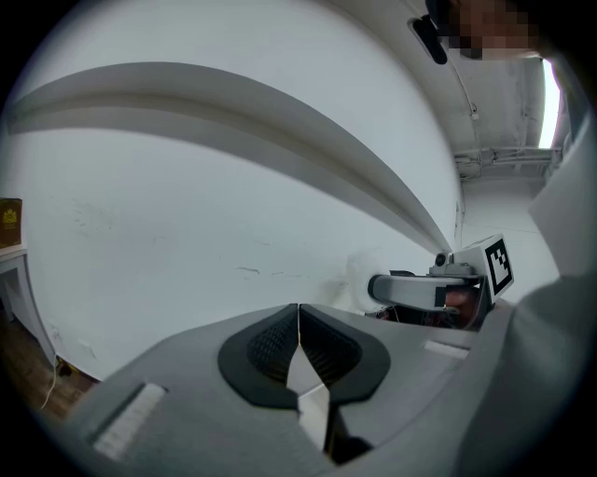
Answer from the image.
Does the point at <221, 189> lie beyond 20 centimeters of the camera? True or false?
true

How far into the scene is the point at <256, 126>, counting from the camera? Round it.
I'd estimate 0.41 meters.

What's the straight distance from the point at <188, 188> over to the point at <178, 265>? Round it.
roughly 0.24 meters

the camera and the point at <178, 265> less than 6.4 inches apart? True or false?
false

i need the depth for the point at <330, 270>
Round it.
Estimated at 0.62 meters.

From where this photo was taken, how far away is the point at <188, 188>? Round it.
The camera is 0.35 meters from the point at <188, 188>.

